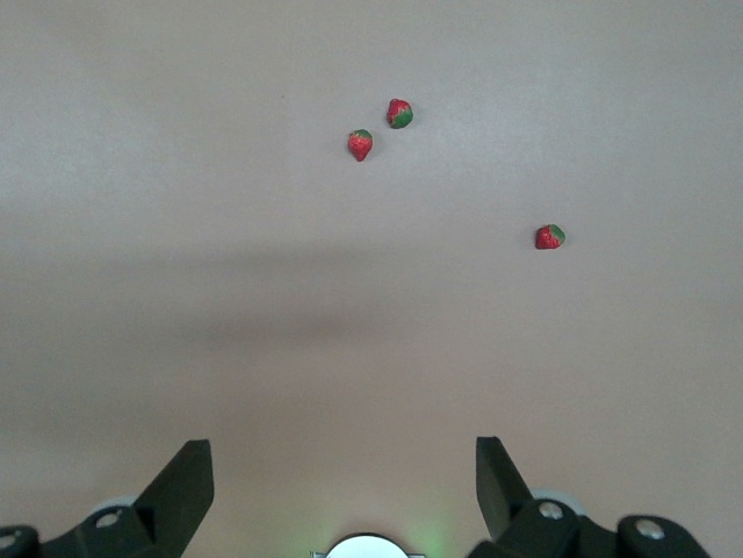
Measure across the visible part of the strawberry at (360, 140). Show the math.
Physical size ~ 3.9 cm
Edge pixels: (360, 129), (360, 161)
Apparent size = 161 - 129 = 32 px
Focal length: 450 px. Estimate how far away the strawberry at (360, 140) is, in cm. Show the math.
Depth = focal length * physical size / apparent size = 450 * 3.9 / 32 = 54.8 cm
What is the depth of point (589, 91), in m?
0.572
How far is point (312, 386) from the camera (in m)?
0.677
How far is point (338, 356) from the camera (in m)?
0.665
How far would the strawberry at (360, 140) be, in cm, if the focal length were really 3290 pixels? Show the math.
Depth = focal length * physical size / apparent size = 3290 * 3.9 / 32 = 401.0 cm
